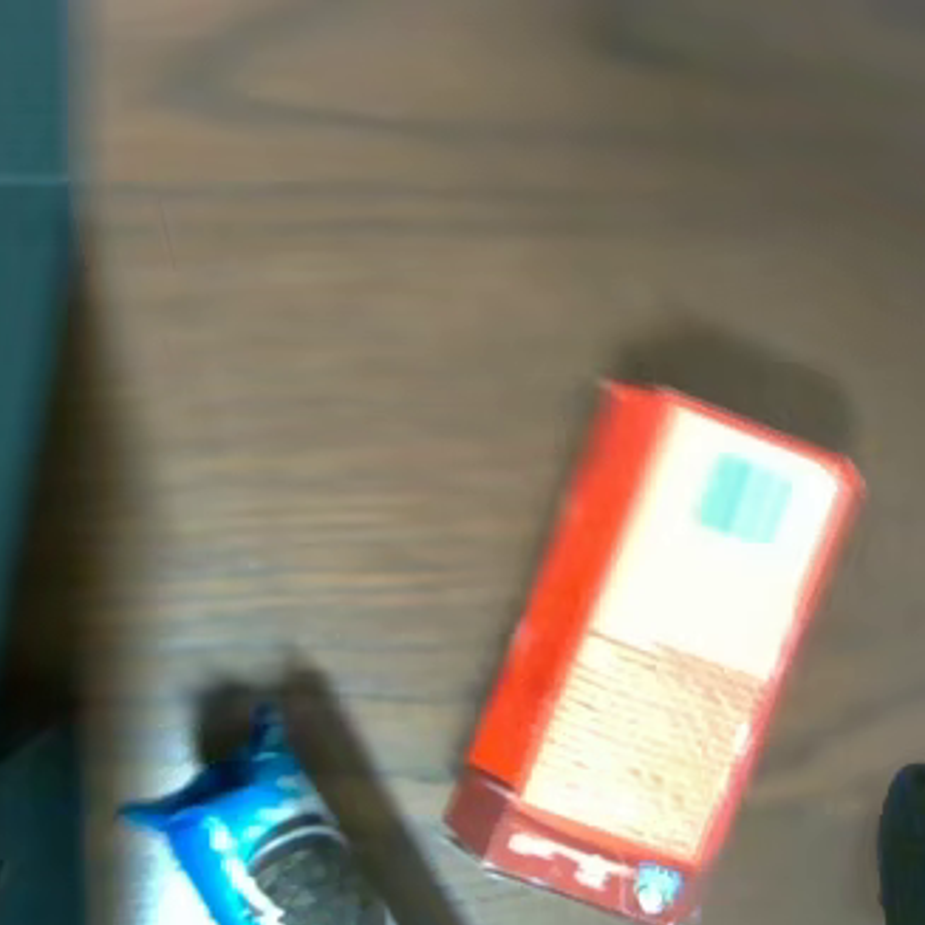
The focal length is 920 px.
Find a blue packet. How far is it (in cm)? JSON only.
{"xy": [250, 830], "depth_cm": 25.3}
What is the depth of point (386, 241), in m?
0.289
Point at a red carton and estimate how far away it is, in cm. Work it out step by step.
Position in the image: (708, 507)
Opposite edges: (560, 892), (741, 419)
Size in the image = √((741 − 560)² + (892 − 419)²) = 506 px
Actual size ≈ 13.9 cm
Distance from the camera = focal length × actual size / size in the image = 920 × 13.9 / 506 = 25.3 cm
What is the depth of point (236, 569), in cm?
29.0
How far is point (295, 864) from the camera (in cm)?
25.4
